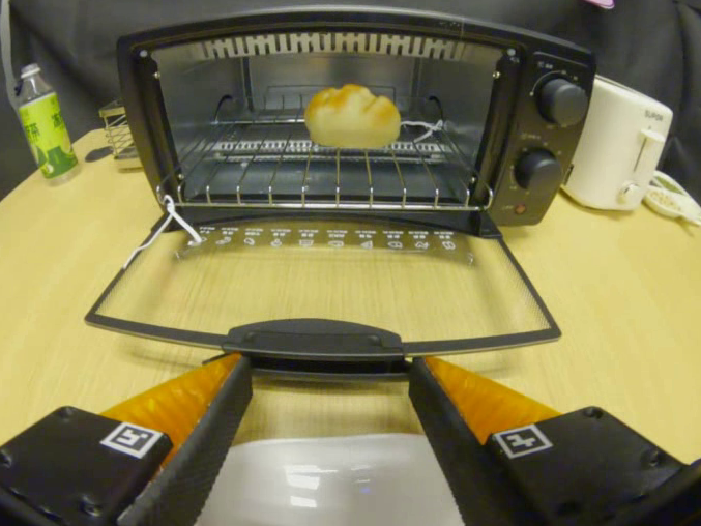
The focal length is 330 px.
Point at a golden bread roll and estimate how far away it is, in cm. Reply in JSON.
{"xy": [353, 116], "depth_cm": 22.1}
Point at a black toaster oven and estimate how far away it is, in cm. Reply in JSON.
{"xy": [545, 118], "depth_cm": 18.3}
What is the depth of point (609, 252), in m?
0.25
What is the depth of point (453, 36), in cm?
16.2
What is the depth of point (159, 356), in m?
0.17
